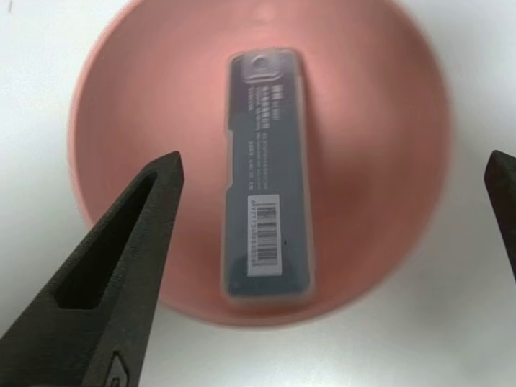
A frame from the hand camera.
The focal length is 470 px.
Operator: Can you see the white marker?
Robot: No
Operator: Locate the case with one point.
Robot: x=266, y=174
Operator: Locate a bowl with one point.
Robot: x=368, y=140
